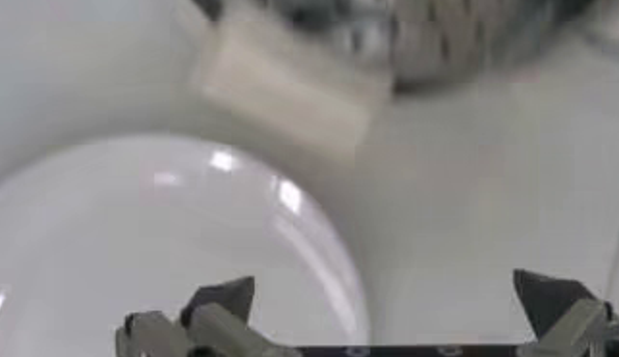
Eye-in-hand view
> Report the depth value at the plate at [27, 296].
Options: 30 cm | 66 cm | 98 cm | 45 cm
45 cm
> Report the depth value at the spot at pixel [128, 238].
Options: 46 cm | 22 cm
46 cm
> Report the depth value at the spot at pixel [272, 147].
Options: 49 cm | 106 cm
49 cm
> Report the depth value at the spot at pixel [53, 124].
Options: 46 cm | 84 cm
46 cm
> Report the depth value at the spot at pixel [496, 305].
Options: 33 cm | 52 cm
52 cm
